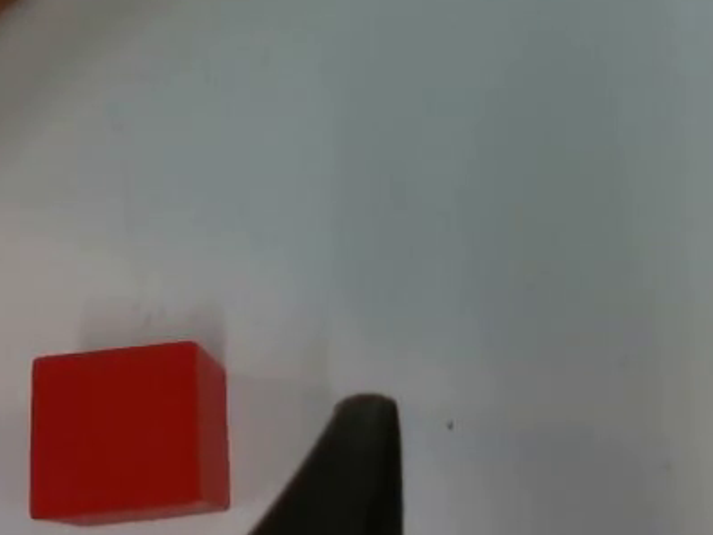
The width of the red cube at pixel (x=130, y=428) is 6 centimetres.
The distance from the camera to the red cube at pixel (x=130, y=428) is 32 centimetres.
